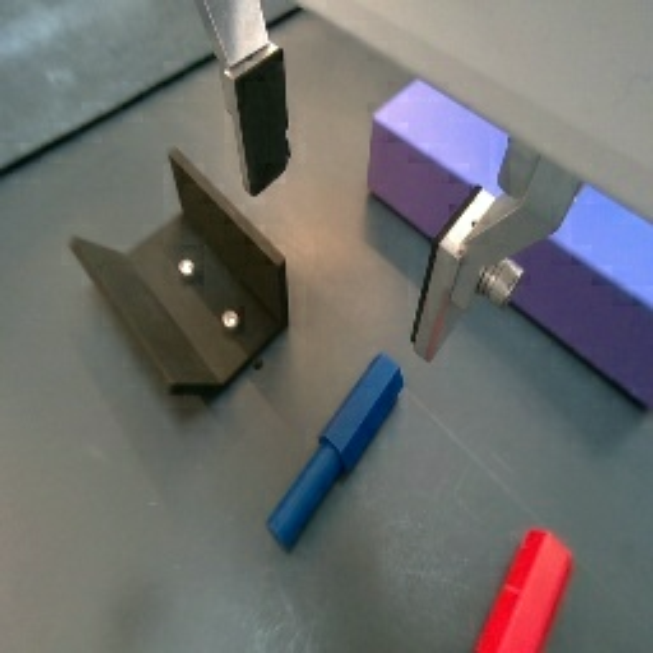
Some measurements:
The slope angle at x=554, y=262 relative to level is 90 degrees.
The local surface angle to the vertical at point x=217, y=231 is 3 degrees.
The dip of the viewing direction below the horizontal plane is 53 degrees.
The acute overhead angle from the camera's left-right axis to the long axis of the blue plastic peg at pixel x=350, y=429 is 49 degrees.
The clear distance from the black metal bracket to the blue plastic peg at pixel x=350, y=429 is 6.1cm.
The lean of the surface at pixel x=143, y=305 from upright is 39 degrees.
